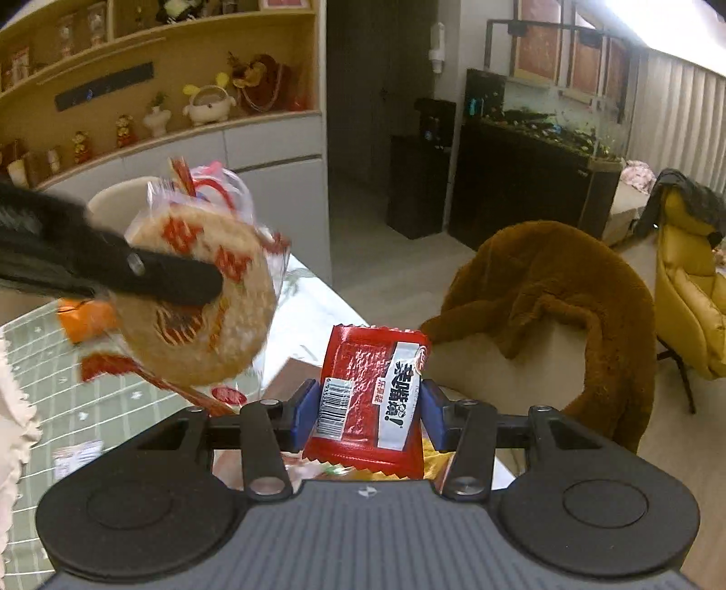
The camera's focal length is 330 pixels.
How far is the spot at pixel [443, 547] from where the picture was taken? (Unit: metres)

The depth is 0.040 metres.

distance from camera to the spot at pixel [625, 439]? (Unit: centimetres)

It's 42.7 centimetres away.

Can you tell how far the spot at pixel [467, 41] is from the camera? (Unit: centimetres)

The depth is 166.3 centimetres.

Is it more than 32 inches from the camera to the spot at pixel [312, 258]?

Yes.

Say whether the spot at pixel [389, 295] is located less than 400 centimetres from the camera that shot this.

Yes.

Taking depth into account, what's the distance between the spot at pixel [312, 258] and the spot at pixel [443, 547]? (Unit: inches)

It comes to 66.9 inches.

